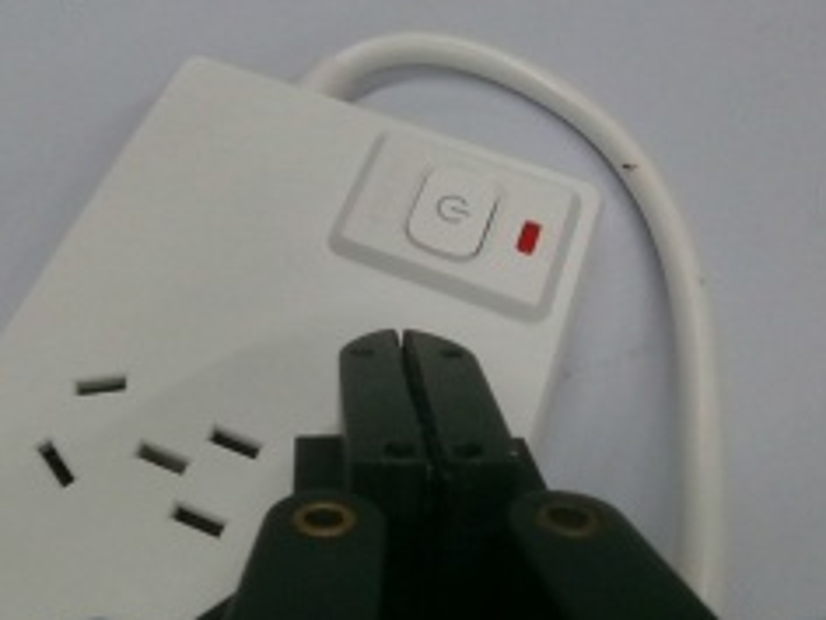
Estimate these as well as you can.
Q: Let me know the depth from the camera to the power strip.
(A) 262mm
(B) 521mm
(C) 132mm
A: C
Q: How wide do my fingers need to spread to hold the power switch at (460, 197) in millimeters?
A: 13mm
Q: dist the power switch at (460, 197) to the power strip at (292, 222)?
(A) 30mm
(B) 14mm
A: A
